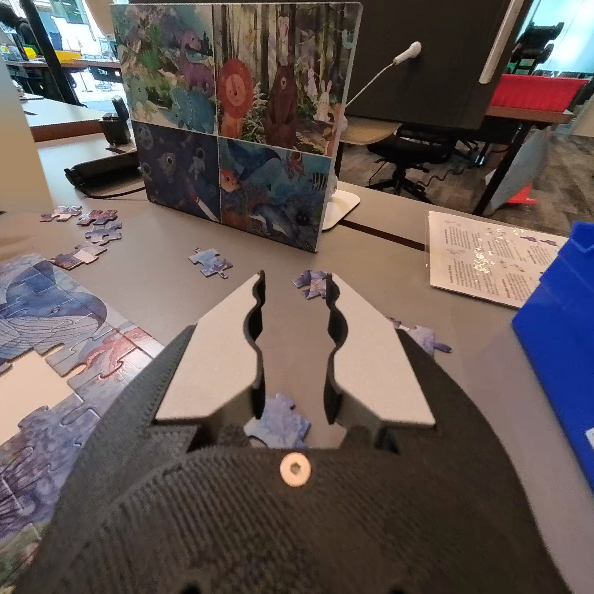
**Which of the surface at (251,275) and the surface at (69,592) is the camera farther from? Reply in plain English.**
Looking at the surface at (251,275) and the surface at (69,592), the one further back is the surface at (251,275).

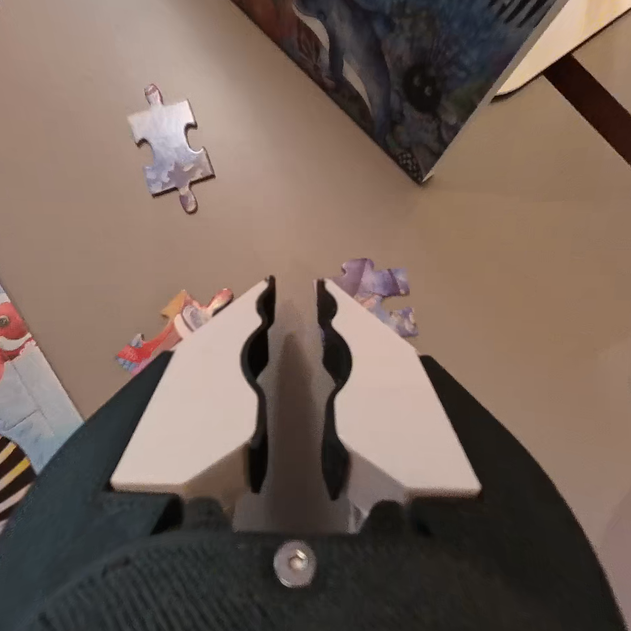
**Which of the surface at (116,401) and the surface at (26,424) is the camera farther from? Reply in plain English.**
Looking at the surface at (116,401) and the surface at (26,424), the one further back is the surface at (26,424).

